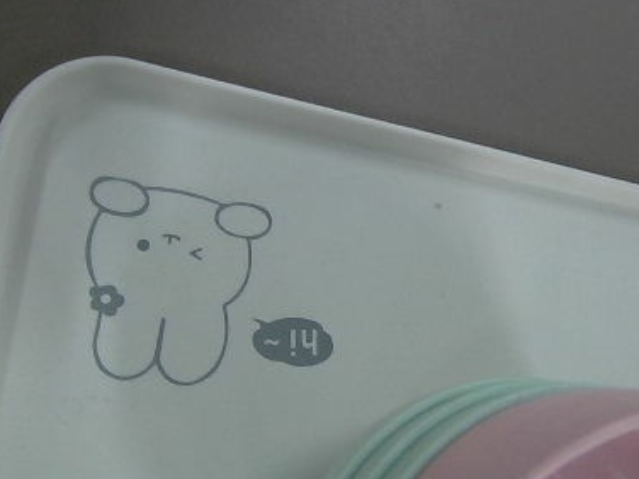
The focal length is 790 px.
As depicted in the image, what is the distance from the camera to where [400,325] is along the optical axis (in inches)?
11.17

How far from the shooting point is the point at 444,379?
0.287m

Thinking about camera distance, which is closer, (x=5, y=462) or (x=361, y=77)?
(x=5, y=462)

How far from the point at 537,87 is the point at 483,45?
2.8cm

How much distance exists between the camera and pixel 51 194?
252mm

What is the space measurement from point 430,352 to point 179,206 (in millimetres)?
104

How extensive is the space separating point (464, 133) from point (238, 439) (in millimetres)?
139

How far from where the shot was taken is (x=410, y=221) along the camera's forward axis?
28.8cm

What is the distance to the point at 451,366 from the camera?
11.35 inches

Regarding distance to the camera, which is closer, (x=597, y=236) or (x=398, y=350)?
(x=398, y=350)

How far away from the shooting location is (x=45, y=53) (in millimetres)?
256

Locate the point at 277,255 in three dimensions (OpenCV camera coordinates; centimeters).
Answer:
(-1.4, 0.6, 27.2)

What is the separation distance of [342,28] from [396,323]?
109 mm

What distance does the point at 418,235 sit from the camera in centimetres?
28.9

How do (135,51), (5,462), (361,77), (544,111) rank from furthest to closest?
1. (544,111)
2. (361,77)
3. (135,51)
4. (5,462)

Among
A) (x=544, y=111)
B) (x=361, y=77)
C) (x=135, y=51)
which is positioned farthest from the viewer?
(x=544, y=111)

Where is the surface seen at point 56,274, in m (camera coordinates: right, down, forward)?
(-0.082, 0.011, 0.250)

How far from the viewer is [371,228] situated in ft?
0.929

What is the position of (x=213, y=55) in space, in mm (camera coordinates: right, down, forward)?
(-36, -63, 272)

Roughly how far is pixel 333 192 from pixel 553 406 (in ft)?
0.401

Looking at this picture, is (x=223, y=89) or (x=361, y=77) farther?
(x=361, y=77)

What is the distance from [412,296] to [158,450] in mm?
102

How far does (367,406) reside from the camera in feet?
0.911
